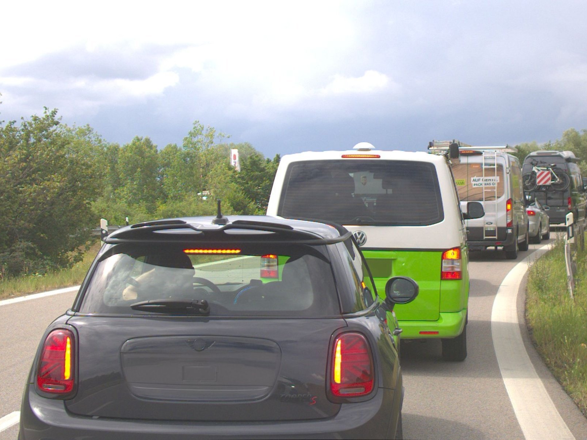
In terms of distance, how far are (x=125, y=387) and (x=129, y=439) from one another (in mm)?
216

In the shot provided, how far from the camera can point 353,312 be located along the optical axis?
5.29 meters

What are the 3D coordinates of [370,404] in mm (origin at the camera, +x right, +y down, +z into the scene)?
(329, 780, 5351)

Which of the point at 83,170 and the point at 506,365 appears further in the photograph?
the point at 83,170

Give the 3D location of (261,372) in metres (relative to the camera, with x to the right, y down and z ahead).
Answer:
(-0.14, 0.63, 5.25)

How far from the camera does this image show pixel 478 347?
1277 cm

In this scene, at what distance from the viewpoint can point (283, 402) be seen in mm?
5222

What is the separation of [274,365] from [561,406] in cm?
458

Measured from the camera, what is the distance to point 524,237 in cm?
2775

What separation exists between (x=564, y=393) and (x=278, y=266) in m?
5.06

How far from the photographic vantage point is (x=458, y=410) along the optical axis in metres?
9.05

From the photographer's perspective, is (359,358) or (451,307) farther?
(451,307)

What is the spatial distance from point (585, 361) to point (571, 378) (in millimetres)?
821

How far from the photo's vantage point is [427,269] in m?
10.7

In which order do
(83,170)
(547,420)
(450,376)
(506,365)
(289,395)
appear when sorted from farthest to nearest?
(83,170), (506,365), (450,376), (547,420), (289,395)

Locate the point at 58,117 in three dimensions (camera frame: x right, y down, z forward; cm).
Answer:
(-634, -274, 3394)

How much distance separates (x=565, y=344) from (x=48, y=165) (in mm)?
21866

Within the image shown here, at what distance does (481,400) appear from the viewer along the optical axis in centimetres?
955

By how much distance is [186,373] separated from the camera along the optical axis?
5.29 metres

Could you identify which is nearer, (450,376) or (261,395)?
(261,395)

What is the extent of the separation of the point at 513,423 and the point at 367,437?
138 inches

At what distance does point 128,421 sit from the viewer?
533 cm

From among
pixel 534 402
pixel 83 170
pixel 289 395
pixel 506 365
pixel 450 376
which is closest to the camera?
pixel 289 395
